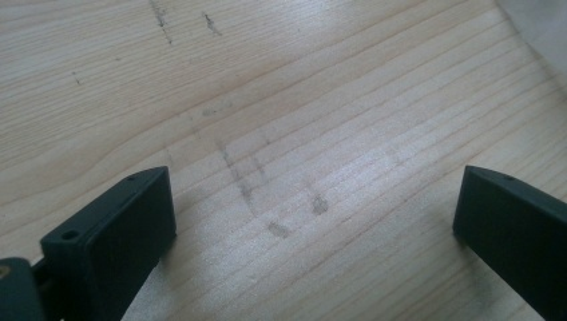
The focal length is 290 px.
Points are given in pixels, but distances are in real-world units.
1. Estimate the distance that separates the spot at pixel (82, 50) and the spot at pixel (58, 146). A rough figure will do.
5 centimetres.
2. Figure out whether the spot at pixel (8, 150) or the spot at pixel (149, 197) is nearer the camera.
The spot at pixel (149, 197).
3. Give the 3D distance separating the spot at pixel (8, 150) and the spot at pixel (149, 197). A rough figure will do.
8 centimetres.
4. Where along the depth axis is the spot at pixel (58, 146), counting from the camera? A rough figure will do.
12 centimetres.
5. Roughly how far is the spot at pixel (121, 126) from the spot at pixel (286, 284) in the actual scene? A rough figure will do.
9 centimetres.
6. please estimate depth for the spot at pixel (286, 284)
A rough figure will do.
10 centimetres.
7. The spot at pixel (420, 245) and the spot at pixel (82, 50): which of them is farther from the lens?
The spot at pixel (82, 50).
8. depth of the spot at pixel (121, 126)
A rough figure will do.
12 centimetres.
